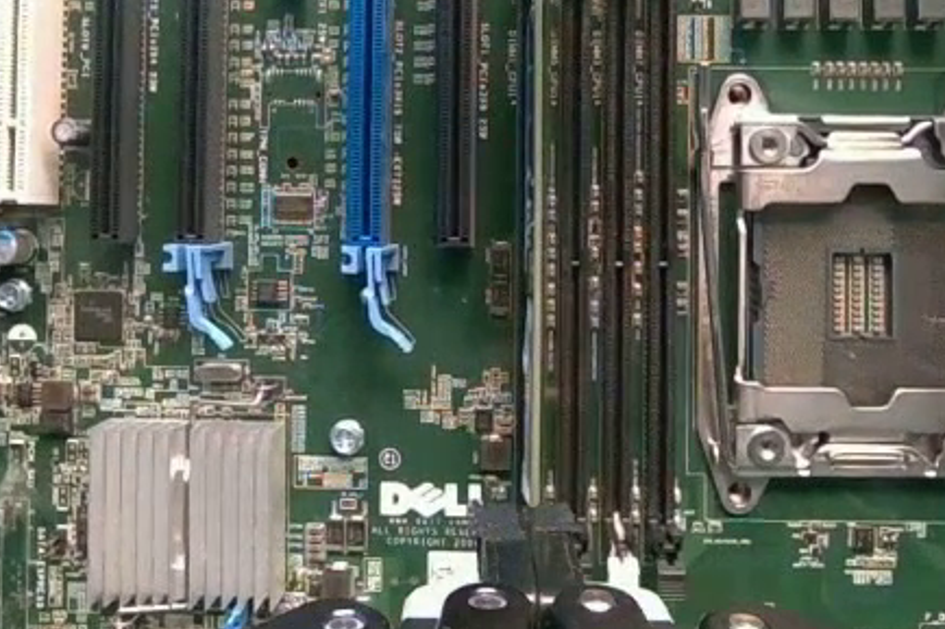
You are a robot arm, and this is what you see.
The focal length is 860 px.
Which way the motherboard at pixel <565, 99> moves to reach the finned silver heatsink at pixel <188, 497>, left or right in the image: left.
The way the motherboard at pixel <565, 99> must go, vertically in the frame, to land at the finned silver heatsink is down.
